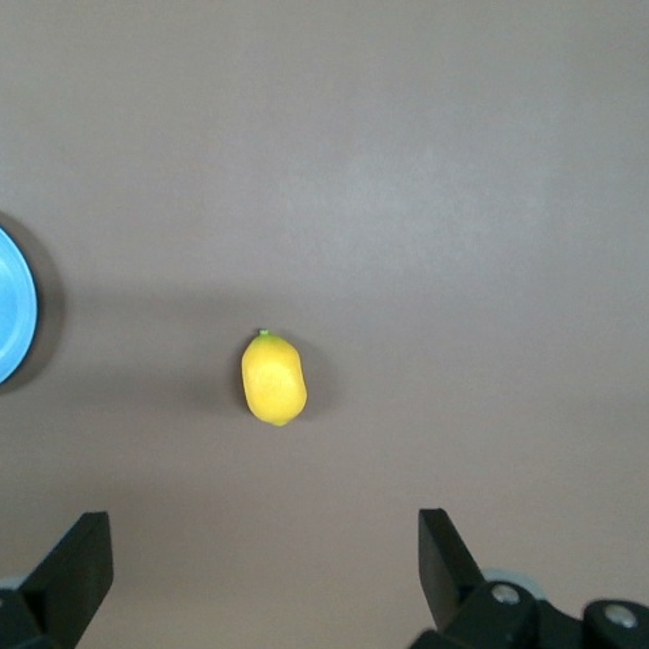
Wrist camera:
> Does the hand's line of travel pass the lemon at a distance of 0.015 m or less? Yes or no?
no
